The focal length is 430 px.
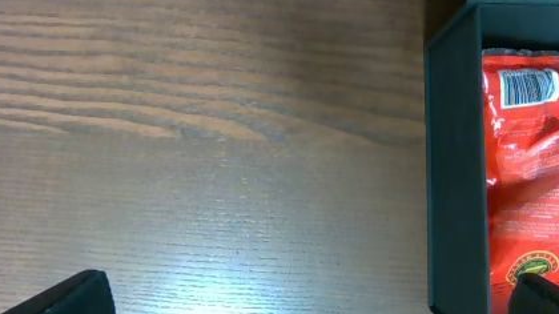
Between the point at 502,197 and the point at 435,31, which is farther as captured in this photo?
the point at 435,31

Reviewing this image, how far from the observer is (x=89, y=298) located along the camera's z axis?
0.298ft

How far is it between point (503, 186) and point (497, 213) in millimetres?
17

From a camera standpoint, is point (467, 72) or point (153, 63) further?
point (153, 63)

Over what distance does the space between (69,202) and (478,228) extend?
0.253 m

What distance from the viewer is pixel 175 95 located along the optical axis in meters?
0.297

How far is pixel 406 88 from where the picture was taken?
293 millimetres

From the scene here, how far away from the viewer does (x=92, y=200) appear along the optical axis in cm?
29.6

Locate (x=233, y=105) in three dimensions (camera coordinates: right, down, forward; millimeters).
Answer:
(-31, -35, 296)

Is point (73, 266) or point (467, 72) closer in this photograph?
point (467, 72)

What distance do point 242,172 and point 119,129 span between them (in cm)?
8.8

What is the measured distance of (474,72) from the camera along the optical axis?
0.217 m

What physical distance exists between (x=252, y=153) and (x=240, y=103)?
0.035m

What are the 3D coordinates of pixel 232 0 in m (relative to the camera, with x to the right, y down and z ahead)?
(-0.032, -0.109, 0.299)

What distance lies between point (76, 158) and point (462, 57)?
0.252 metres

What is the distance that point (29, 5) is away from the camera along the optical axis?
0.303m

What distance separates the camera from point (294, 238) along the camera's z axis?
0.291 metres

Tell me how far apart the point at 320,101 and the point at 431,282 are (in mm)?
142

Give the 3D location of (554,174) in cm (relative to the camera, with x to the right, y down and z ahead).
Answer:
(15.0, 1.0, 22.6)

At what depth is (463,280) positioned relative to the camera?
0.233 meters

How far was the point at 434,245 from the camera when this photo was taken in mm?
280
